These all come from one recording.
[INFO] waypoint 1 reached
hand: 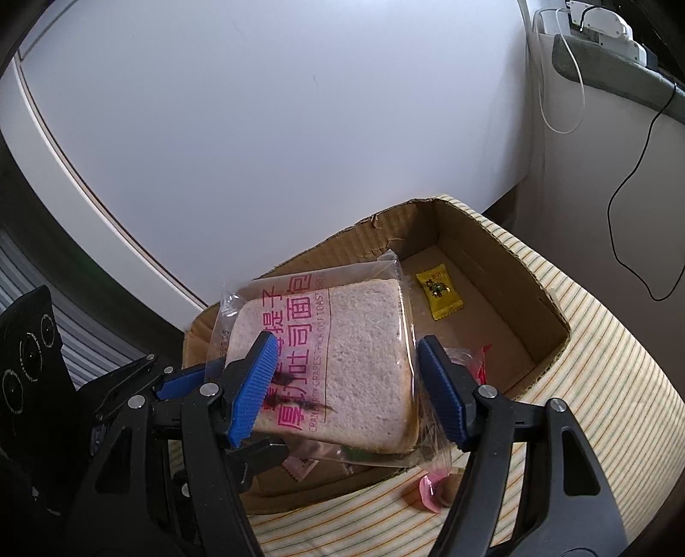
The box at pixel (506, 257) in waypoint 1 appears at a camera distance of 6 inches.
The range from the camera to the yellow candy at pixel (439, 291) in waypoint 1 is 8 inches.
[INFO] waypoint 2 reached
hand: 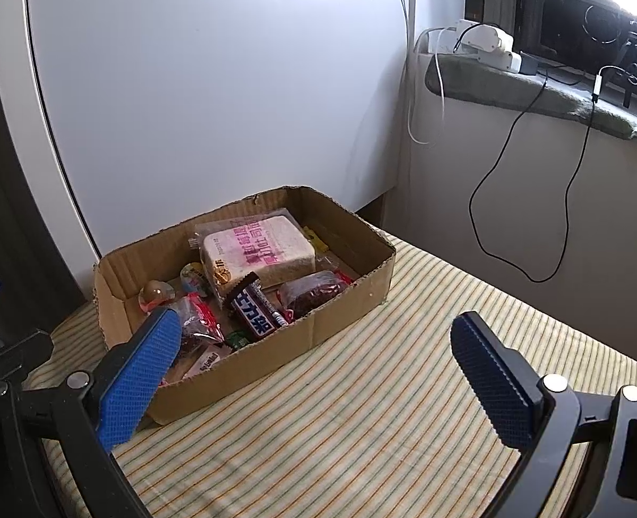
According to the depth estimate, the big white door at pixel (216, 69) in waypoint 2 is 12 inches from the camera.
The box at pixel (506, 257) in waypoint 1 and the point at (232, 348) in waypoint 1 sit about 7 inches from each other.
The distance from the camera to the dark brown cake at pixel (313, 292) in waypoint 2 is 11 inches.
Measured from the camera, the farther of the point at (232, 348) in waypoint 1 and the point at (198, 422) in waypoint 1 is the point at (232, 348) in waypoint 1.
